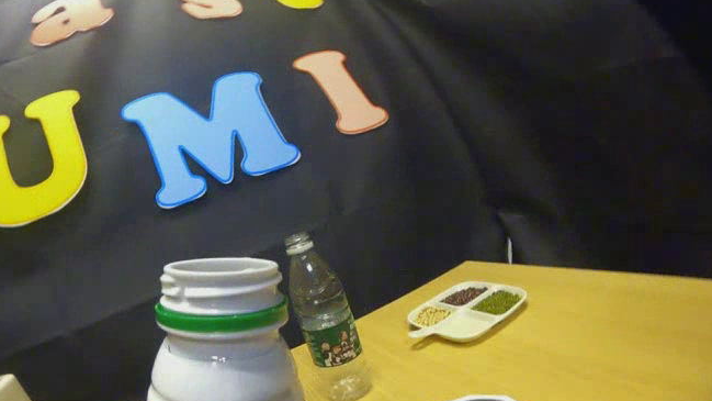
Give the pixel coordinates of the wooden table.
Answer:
[619,369]

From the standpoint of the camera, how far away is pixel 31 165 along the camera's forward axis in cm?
51.7

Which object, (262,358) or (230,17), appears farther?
(230,17)

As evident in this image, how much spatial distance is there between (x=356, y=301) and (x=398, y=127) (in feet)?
1.876

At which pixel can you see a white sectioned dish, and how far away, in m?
(467, 309), 0.515 m

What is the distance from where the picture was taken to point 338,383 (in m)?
0.340

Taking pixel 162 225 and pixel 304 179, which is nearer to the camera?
pixel 162 225

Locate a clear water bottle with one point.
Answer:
(328, 320)

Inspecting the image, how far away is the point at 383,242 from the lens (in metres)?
0.919

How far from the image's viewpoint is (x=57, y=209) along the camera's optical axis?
1.735 feet

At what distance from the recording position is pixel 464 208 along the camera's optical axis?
1067 millimetres

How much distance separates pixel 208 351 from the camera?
0.081m

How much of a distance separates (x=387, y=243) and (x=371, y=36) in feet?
2.440

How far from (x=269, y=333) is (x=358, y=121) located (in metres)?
0.933

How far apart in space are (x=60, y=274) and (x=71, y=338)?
0.499ft

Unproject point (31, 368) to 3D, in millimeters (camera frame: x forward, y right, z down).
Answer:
(398, -600, 349)

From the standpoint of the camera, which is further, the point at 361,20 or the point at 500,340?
the point at 361,20

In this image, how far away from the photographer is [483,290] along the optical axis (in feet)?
1.908

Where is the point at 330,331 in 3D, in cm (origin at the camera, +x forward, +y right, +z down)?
(33.7, -2.0, 14.7)

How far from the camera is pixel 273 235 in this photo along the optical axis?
0.771 m
